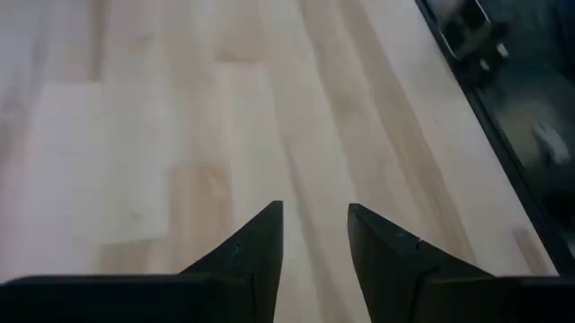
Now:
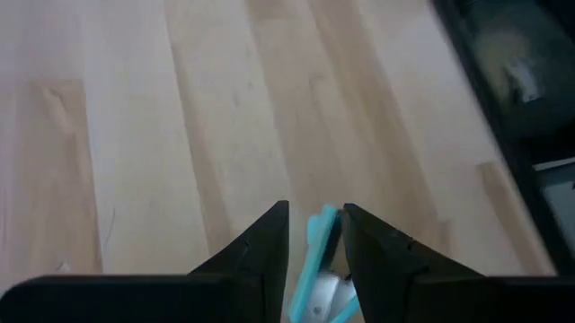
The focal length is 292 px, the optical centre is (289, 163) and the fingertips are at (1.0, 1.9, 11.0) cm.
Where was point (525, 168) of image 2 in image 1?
[555, 231]
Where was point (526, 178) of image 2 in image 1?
[556, 243]
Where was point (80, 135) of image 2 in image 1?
[227, 199]
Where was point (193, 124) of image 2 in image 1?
[299, 193]
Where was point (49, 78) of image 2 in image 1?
[206, 160]
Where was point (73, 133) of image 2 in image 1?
[224, 199]
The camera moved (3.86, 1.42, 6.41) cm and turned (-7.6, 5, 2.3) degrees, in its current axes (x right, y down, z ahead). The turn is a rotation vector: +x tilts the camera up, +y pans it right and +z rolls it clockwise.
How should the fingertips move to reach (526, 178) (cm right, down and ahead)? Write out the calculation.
Match in image 1: (556, 243)
Lens distortion: small, but the shift is too small to rely on once the turn is undone
Estimated depth ≈ 18.7 cm
Right of the camera ≈ 15.4 cm
Down from the camera ≈ 1.0 cm
From the fingertips = (right, down, depth) - fingertips = (15.4, 1.0, 18.7) - (1.0, 1.9, 11.0) = (14.4, -0.9, 7.7) cm
Is that point where the fingertips would close? no
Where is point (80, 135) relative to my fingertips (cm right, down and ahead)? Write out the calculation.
Match in image 1: (227, 199)
Lens distortion: small
With the camera's turn undone = (227, 199) rotated by (7.6, -5, -2.3) degrees = (201, 163)
Parallax in x = 201 - 80 = 121 px
Pixels from centre = 201 - 289 = -88 px
Depth = (focal length * move right - pixels from centre * move ahead) / parallax = (292 * 3.86 - (-88) * 6.41) / 121 = (1127.12 - (-564.08)) / 121 = 1691.2 / 121 = 14.0 cm
Right of the camera ≈ -10.2 cm
Down from the camera ≈ -1.4 cm
From the fingertips = (right, down, depth) - fingertips = (-10.2, -1.4, 14.0) - (1.0, 1.9, 11.0) = (-11.2, -3.3, 3.0) cm
Is that point where the fingertips would close? no
